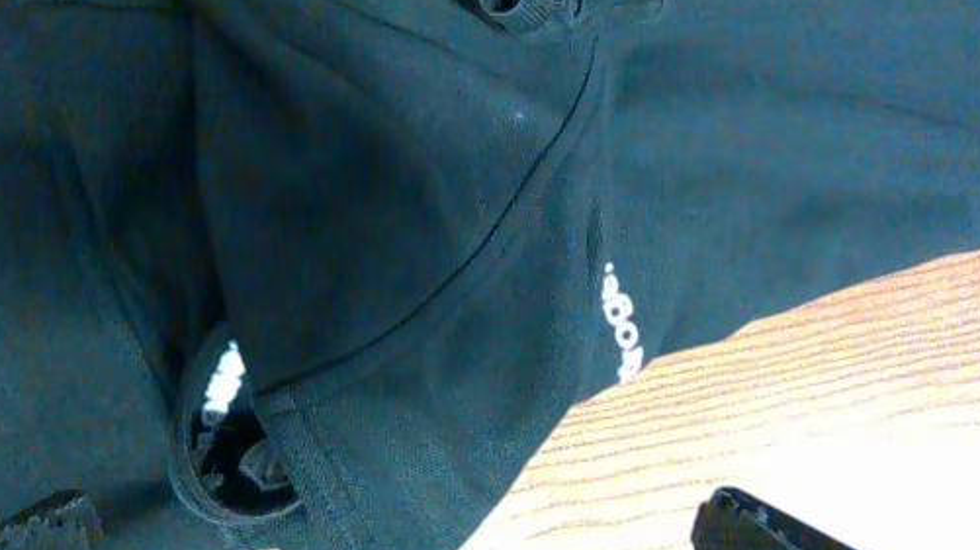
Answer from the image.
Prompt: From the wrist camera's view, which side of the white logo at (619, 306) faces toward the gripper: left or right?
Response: left

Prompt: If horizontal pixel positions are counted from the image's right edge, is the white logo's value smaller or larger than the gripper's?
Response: smaller

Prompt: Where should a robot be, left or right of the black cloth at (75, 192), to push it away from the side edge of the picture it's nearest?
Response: left

